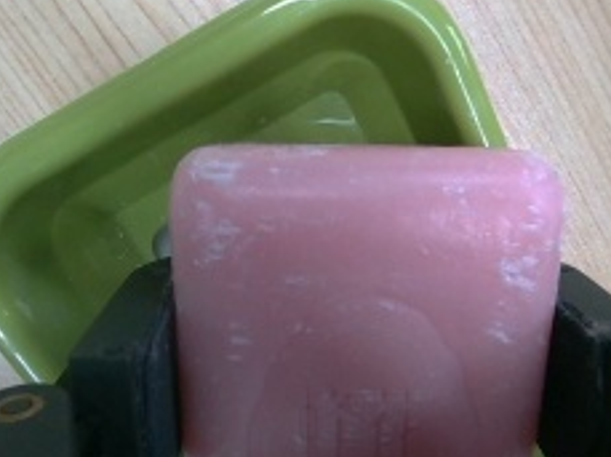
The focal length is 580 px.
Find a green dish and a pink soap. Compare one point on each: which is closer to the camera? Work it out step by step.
Green dish: at (332, 62), depth: about 11.2 cm
Pink soap: at (366, 257), depth: about 7.4 cm
Compare the depths: 7.4 < 11.2
Answer: pink soap
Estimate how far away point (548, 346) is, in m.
0.08
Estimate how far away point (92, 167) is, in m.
0.10
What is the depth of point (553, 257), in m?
0.08
